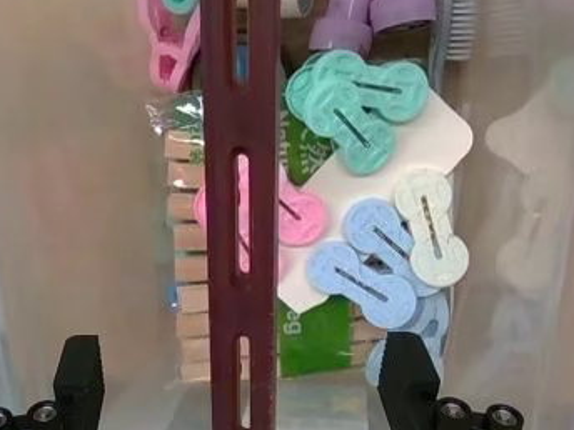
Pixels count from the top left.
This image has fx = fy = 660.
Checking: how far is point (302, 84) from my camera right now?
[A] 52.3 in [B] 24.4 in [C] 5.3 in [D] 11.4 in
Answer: D
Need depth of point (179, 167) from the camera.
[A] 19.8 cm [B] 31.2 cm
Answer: B
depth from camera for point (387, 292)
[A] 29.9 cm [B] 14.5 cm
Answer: A
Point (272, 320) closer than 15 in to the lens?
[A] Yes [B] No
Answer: A
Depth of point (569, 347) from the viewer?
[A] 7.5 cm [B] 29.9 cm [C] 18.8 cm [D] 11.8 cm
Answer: C
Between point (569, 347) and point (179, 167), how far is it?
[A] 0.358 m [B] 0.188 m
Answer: B
